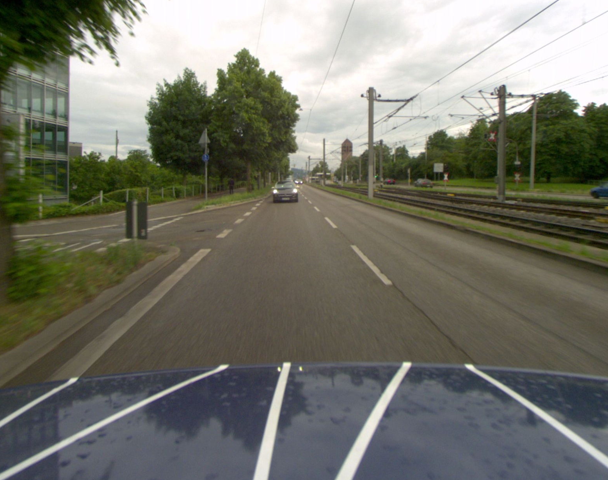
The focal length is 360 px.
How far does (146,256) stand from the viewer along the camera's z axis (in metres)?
7.18

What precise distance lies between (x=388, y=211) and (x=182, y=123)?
22.2 metres

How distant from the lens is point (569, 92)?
5571 centimetres

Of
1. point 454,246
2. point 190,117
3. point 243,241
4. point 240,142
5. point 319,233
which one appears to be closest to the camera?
point 454,246

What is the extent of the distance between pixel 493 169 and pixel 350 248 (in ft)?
269

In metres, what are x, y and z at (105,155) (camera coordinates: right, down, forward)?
(-34.98, -14.69, 59.08)

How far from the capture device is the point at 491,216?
15967 mm

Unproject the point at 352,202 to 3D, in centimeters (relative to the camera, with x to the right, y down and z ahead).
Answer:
(316, -263, 2422)

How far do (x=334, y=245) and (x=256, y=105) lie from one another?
24.0 m

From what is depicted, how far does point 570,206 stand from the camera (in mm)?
20589

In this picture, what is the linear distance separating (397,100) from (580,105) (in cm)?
5280

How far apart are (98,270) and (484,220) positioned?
12.8m

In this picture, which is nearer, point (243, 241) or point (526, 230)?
point (243, 241)

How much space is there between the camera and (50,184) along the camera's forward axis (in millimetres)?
3921

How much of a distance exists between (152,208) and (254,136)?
14.9m

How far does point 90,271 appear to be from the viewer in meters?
5.91

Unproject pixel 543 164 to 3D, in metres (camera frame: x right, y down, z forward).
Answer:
(37.41, -12.07, 56.65)

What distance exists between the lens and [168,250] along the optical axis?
7.73 m

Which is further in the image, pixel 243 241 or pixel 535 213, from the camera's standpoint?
pixel 535 213

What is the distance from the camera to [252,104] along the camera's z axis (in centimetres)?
2809

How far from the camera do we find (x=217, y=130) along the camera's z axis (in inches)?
1191

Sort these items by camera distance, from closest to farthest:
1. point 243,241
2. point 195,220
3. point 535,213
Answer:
point 243,241 → point 195,220 → point 535,213

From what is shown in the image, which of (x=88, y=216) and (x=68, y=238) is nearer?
(x=68, y=238)
